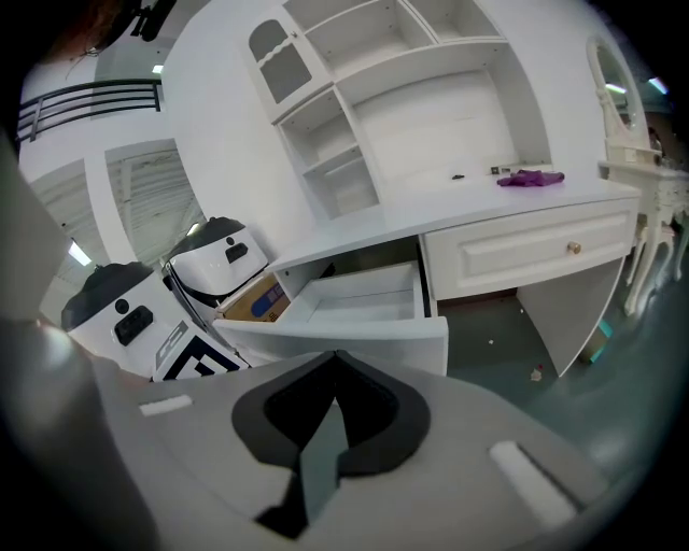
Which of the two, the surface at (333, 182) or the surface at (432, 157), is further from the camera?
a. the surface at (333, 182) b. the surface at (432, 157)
a.
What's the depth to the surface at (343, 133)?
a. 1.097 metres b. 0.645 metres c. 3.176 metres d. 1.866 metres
b.
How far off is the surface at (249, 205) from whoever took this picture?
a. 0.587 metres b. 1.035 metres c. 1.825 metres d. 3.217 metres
b.
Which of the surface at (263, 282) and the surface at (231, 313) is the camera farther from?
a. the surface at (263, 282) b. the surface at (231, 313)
a.
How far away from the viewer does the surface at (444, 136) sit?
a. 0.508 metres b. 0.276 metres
a.
